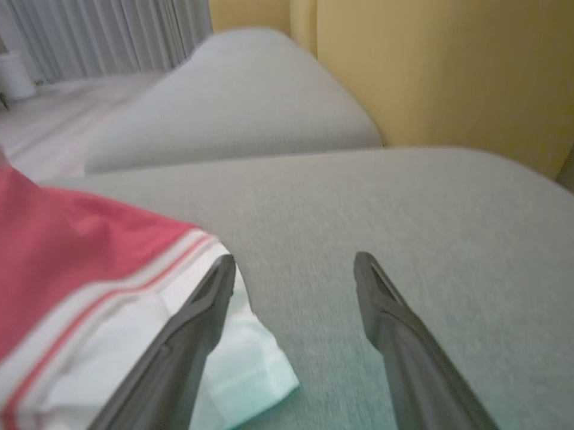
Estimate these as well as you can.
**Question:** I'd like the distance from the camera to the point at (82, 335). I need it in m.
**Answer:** 0.103

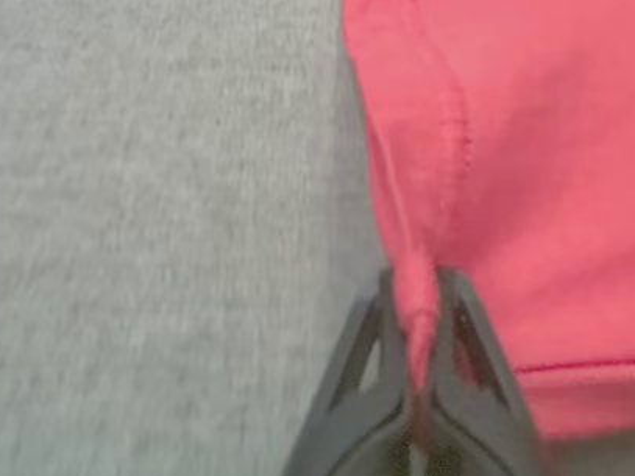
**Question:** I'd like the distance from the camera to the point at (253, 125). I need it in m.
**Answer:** 0.145

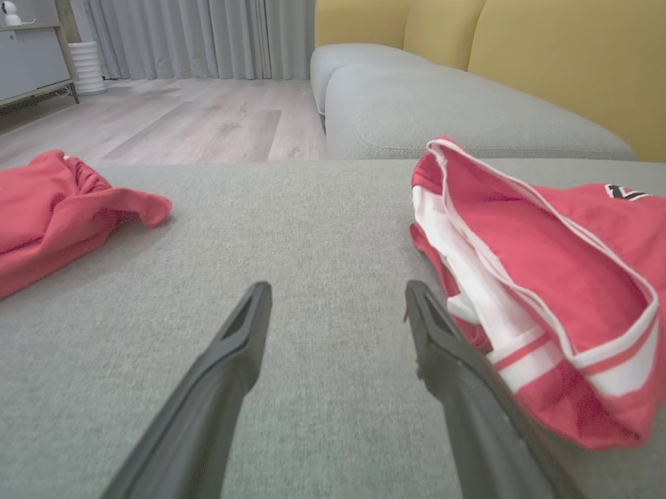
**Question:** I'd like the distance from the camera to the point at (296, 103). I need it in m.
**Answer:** 2.430

